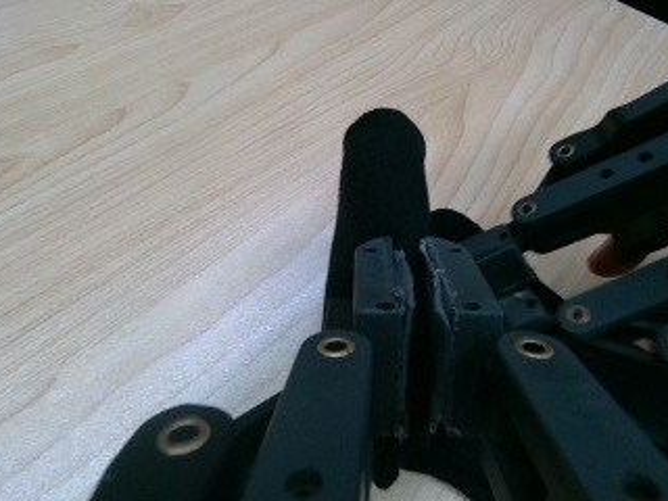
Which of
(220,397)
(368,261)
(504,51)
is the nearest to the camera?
(368,261)

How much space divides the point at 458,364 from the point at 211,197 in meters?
0.141

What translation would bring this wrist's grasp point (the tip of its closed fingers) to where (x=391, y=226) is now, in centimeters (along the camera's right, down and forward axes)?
(-0.4, -1.3, -1.2)

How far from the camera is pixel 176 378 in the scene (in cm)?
14.5

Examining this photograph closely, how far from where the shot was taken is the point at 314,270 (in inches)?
6.82

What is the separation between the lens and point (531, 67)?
0.917 feet

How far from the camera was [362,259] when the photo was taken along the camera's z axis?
0.299ft

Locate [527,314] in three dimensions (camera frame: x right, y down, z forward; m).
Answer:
(0.044, 0.015, 0.100)

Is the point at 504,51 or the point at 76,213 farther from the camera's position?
the point at 504,51

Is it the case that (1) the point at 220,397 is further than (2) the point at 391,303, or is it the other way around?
(1) the point at 220,397

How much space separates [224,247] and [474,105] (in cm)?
16.2

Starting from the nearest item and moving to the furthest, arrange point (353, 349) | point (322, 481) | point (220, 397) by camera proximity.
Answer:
point (322, 481) < point (353, 349) < point (220, 397)

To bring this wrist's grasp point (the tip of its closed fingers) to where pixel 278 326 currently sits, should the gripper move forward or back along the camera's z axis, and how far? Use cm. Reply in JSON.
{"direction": "forward", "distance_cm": 4.6}

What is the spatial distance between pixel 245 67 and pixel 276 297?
0.142m

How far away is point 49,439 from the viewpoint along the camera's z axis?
0.431ft

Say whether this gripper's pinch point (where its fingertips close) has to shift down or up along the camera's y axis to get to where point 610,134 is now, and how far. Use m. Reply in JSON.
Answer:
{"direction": "up", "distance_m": 0.043}

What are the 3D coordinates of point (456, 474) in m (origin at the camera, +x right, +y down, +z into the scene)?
(0.032, 0.060, 0.118)

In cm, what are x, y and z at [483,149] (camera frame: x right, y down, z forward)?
(7.6, -5.2, 22.7)

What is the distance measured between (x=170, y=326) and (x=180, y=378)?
0.019 m

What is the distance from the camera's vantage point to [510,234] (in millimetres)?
134

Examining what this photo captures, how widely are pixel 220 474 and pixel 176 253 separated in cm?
12.8

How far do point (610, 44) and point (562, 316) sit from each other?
0.303 metres

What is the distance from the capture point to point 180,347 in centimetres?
15.1

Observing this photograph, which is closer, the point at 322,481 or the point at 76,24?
the point at 322,481

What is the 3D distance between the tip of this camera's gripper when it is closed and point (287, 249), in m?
0.075

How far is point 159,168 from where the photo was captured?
0.196m

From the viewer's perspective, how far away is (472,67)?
271mm
